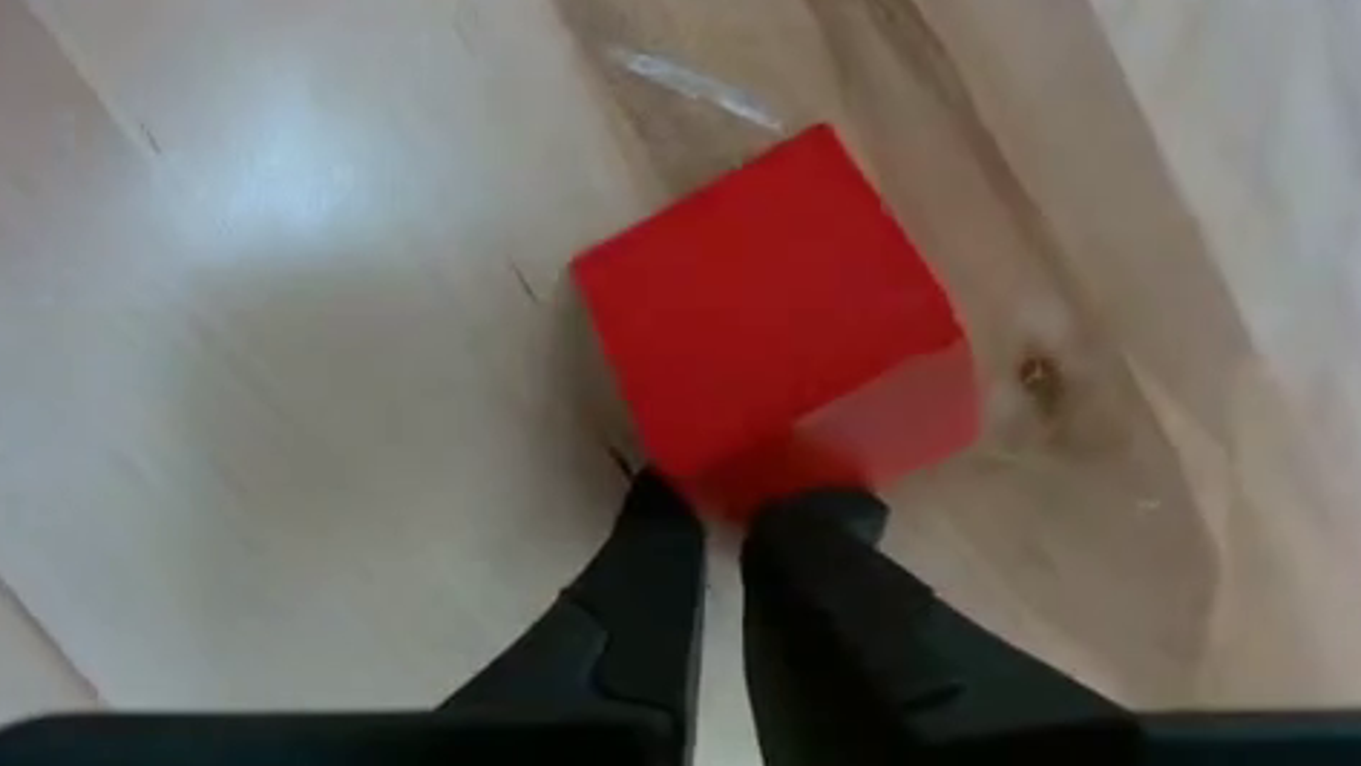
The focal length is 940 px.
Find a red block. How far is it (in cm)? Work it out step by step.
Pixel: (772, 312)
Opposite edges: (630, 416), (926, 268)
Size in pixels = sqrt((926 - 630)**2 + (416 - 268)**2) = 331 px
True size ~ 3.1 cm
Depth = focal length * true size / size in pixels = 940 * 3.1 / 331 = 8.8 cm
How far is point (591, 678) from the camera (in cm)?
6.2
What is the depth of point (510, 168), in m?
0.10
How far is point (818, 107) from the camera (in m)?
0.10
